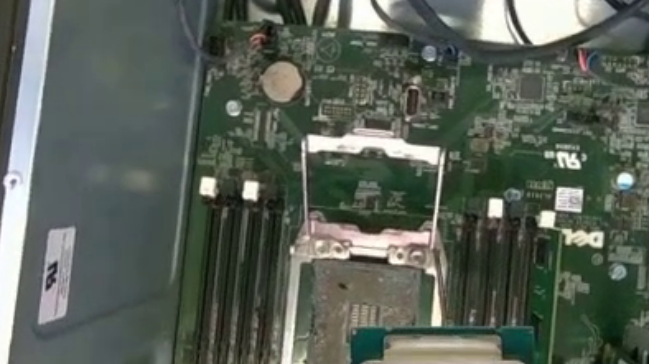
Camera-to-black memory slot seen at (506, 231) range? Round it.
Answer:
Around 31 cm.
